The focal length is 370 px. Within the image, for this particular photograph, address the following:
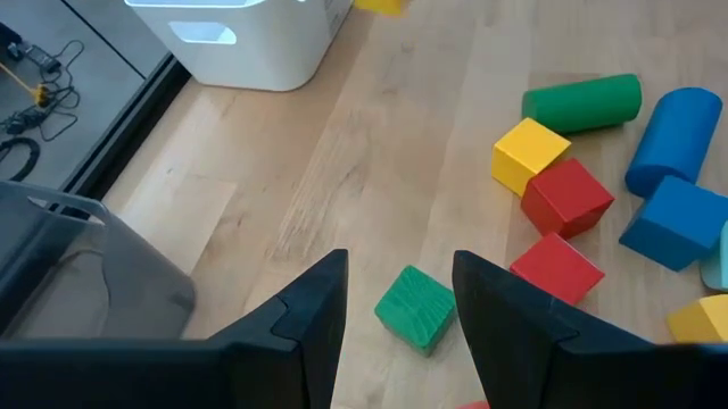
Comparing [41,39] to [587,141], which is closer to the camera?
[587,141]

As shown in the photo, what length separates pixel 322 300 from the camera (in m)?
0.074

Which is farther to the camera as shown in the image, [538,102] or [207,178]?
[207,178]

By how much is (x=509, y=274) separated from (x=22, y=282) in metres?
0.313

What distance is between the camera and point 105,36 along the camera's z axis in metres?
2.238

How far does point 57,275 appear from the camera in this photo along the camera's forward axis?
25.9 cm

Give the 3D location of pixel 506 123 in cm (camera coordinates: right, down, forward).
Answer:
(9.6, -5.8, 25.3)

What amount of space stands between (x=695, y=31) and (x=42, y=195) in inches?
16.85

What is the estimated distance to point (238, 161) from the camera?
282mm

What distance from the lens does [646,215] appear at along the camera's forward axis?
17.4 centimetres

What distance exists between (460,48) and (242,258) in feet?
0.768

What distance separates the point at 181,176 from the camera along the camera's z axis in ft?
0.934

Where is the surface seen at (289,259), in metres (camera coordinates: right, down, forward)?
(-0.049, 0.032, 0.231)

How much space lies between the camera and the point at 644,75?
0.823 ft

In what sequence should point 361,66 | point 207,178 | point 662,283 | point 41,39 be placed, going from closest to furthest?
point 662,283 < point 207,178 < point 361,66 < point 41,39

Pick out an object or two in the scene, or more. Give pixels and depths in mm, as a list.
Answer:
- green cylinder [580,102]: 218 mm
- yellow cube [529,153]: 202 mm
- green cube [415,307]: 172 mm

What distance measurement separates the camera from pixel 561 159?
0.669 feet

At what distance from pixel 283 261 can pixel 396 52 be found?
0.199m
